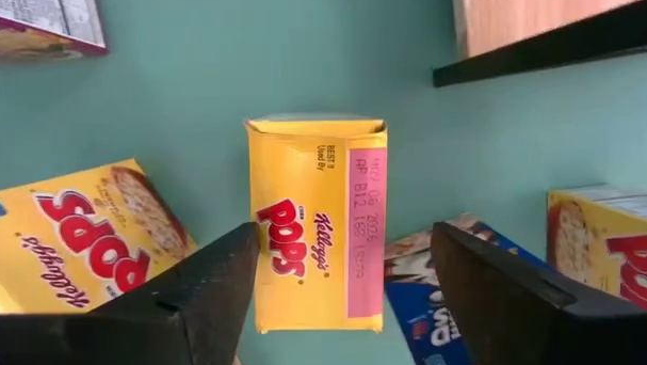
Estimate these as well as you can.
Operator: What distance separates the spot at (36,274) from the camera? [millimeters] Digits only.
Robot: 118
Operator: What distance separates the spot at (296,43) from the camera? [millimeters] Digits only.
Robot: 208
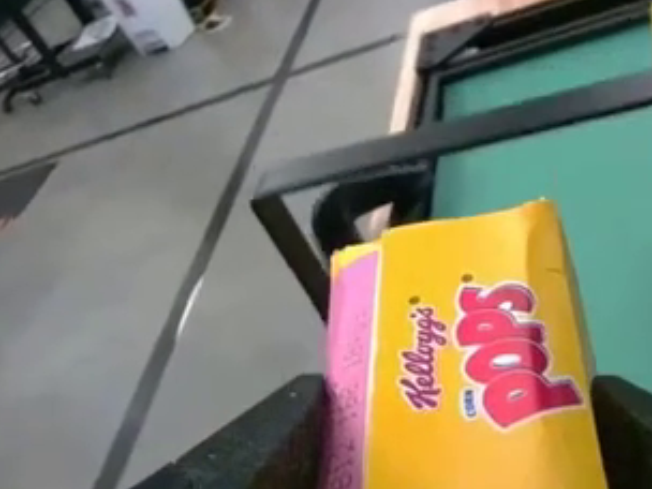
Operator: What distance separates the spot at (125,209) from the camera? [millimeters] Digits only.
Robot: 2742
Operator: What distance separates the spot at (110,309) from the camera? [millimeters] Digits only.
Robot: 2257
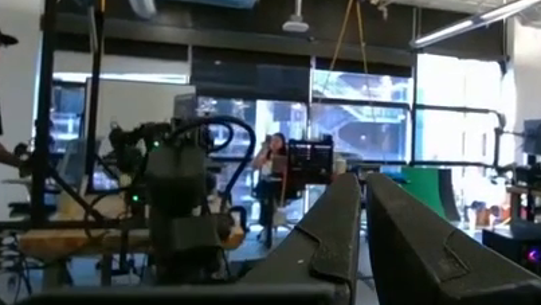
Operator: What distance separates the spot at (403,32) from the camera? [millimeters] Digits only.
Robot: 3841
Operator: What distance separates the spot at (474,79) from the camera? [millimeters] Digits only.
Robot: 3564
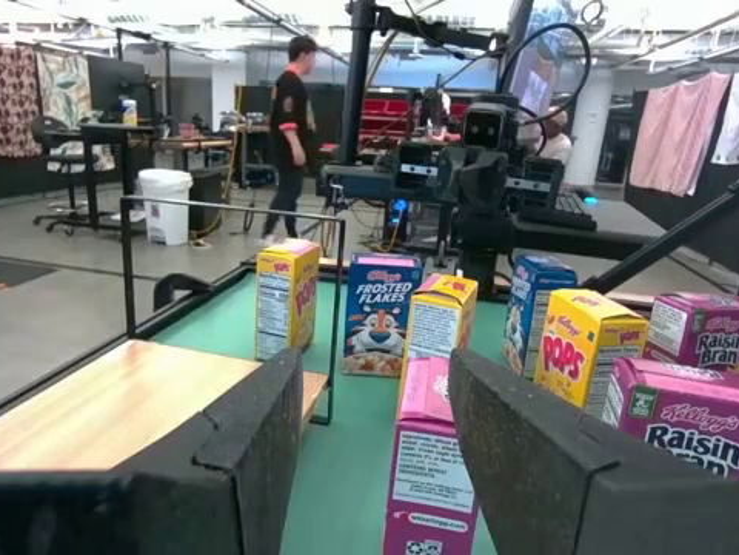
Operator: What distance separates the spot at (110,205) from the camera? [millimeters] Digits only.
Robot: 4691
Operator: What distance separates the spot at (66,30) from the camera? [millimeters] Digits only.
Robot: 4874
